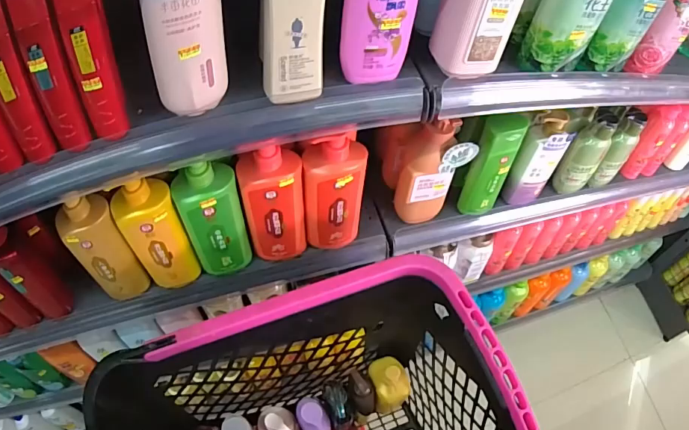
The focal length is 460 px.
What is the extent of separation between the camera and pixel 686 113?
755 millimetres

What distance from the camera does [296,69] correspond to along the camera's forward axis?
0.44m

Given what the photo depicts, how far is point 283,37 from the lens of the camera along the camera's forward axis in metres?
0.41

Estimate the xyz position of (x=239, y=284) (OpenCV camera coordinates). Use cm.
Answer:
(-18.0, 11.2, 76.1)

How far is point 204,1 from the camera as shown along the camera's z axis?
362 millimetres

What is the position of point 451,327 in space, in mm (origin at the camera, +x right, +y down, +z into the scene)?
(159, 169, 664)

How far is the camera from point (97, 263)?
59.9 cm

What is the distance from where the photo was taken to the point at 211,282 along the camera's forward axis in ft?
2.42

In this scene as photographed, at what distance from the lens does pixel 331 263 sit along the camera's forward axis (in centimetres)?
80.8

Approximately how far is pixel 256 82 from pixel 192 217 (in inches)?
8.31

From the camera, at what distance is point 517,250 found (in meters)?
1.05

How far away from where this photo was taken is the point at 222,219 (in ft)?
2.02

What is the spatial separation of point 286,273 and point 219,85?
16.31 inches

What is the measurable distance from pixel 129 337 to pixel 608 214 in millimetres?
1174

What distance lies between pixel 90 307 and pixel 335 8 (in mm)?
609

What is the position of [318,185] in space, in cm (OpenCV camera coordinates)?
(-3.6, -3.9, 62.3)
